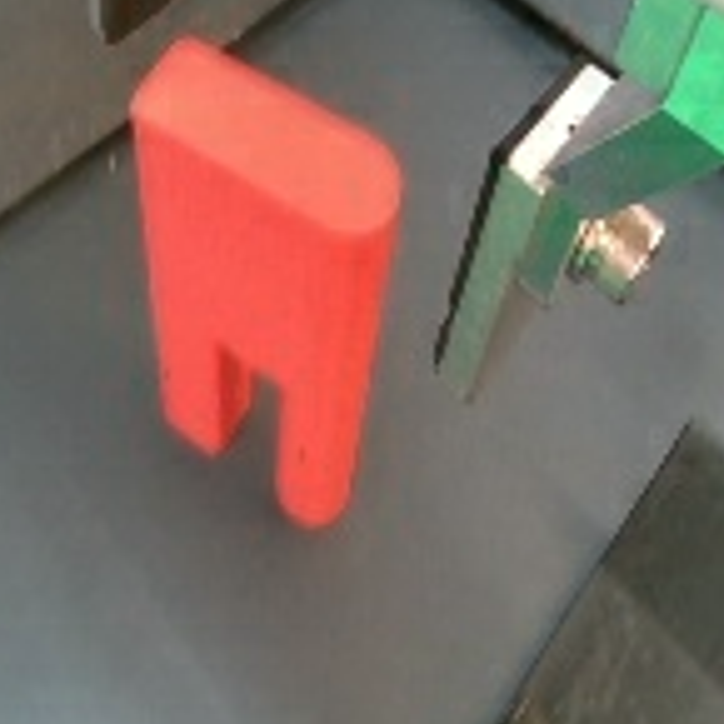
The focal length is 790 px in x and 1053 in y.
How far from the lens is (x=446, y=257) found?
29.6 cm

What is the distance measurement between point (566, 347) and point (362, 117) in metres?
0.107

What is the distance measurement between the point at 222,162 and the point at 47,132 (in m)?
0.147

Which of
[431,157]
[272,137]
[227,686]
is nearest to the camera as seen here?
[272,137]

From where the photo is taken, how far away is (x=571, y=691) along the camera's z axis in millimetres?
225

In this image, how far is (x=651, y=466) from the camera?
26.8 centimetres

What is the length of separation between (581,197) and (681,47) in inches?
0.72

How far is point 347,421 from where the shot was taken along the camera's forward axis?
209mm

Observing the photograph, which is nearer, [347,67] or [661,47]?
[661,47]

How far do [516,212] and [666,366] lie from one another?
19.4 cm

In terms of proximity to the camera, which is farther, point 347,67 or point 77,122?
point 347,67

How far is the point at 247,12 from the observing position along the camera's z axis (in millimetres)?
330

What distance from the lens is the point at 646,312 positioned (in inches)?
11.66

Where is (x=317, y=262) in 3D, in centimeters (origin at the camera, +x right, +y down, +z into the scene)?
(-1.0, -1.6, 16.9)

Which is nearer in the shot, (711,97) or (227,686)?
(711,97)

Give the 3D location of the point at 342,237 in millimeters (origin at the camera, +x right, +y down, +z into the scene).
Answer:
(-5, -19, 162)

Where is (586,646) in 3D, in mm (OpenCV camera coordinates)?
(61, 59, 231)

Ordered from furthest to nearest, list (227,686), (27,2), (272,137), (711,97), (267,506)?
(27,2)
(267,506)
(227,686)
(272,137)
(711,97)

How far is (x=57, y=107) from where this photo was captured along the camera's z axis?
0.921 ft

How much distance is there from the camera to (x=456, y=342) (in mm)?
136

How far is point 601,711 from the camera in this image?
0.735ft

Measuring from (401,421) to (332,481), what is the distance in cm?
4.4

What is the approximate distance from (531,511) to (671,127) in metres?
0.170
